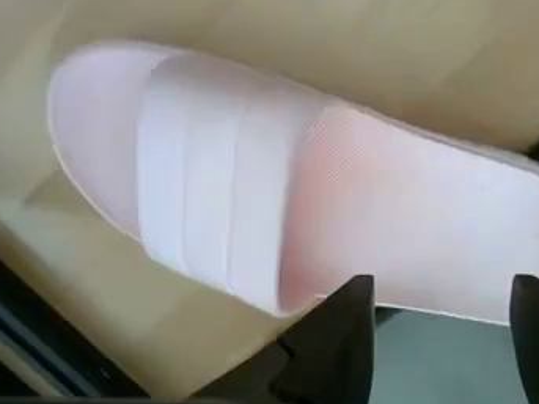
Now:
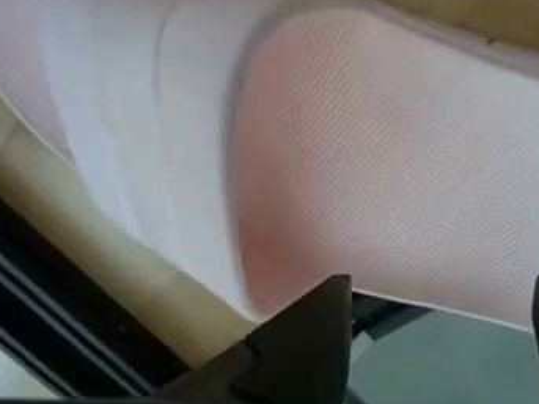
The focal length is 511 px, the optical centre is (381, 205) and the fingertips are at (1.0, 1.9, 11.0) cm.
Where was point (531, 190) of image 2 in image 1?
[459, 219]
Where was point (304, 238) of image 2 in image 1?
[311, 262]
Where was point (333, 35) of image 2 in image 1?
[338, 126]
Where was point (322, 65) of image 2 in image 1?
[330, 144]
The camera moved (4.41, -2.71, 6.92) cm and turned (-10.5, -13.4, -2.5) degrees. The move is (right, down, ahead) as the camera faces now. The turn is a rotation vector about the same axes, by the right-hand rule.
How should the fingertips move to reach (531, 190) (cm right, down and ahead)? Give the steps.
Same point in image 1: (459, 219)
Lens distortion: small
Corrected for the turn = (459, 219) rotated by (10.5, 13.4, 2.5) degrees = (592, 129)
Disparity in x = 592 - 531 = 61 px
Pixels from centre = 592 - 381 = 211 px
Depth = (focal length * move right - pixels from centre * move ahead) / disparity = (511 * 4.41 - 211 * 6.92) / 61 = (2253.51 - 1460.12) / 61 = 793.39 / 61 = 13.0 cm
Right of the camera = (x - centre x) * depth / focal length = (531 - 381) * 13.0 / 511 = 3.8 cm
Down from the camera = (y - centre y) * depth / focal length = (190 - 205) * 13.0 / 511 = -0.4 cm
From the fingertips = (right, down, depth) - fingertips = (3.8, -0.4, 13.0) - (1.0, 1.9, 11.0) = (2.8, -2.3, 2.0) cm
Between the fingers? no
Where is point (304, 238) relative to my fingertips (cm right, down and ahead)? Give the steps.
Same point in image 1: (311, 262)
Lens distortion: small
Corrected for the turn = (311, 262) rotated by (10.5, 13.4, 2.5) degrees = (431, 167)
Disparity in x = 431 - 304 = 127 px
Pixels from centre = 431 - 381 = 50 px
Depth = (focal length * move right - pixels from centre * move ahead) / disparity = (511 * 4.41 - 50 * 6.92) / 127 = (2253.51 - 346) / 127 = 1907.51 / 127 = 15.0 cm
Right of the camera = (x - centre x) * depth / focal length = (304 - 381) * 15.0 / 511 = -2.3 cm
Down from the camera = (y - centre y) * depth / focal length = (238 - 205) * 15.0 / 511 = 1.0 cm
From the fingertips = (right, down, depth) - fingertips = (-2.3, 1.0, 15.0) - (1.0, 1.9, 11.0) = (-3.3, -0.9, 4.0) cm
Between the fingers? no
